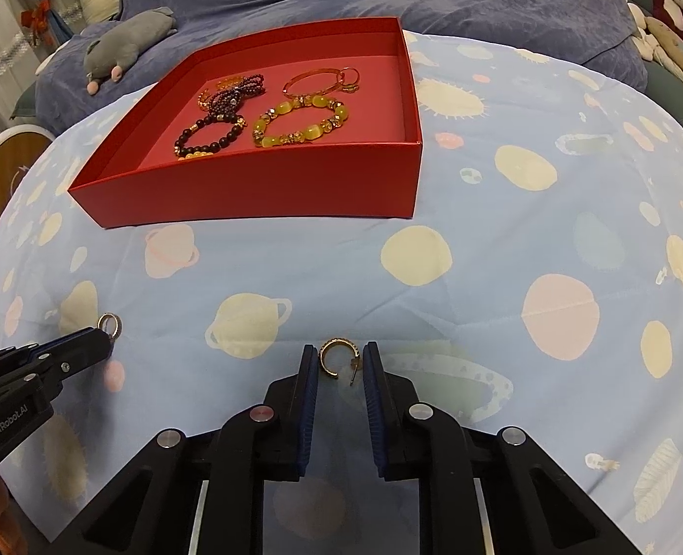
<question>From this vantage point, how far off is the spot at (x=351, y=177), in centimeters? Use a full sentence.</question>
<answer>From where the picture was taken, the spot at (x=351, y=177) is about 13.5 centimeters away.</answer>
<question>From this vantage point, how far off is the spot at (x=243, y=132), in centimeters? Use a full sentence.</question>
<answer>From where the picture was taken, the spot at (x=243, y=132) is about 22.0 centimeters away.</answer>
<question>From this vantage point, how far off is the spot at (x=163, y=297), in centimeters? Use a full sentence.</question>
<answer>From where the picture was taken, the spot at (x=163, y=297) is about 15.3 centimeters away.</answer>
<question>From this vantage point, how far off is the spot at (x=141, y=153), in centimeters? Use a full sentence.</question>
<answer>From where the picture was taken, the spot at (x=141, y=153) is about 22.6 centimeters away.</answer>
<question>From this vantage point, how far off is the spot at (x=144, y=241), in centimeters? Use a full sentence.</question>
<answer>From where the picture was taken, the spot at (x=144, y=241) is about 17.7 centimeters away.</answer>
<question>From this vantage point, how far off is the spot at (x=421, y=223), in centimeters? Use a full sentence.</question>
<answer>From where the picture was taken, the spot at (x=421, y=223) is about 15.5 centimeters away.</answer>
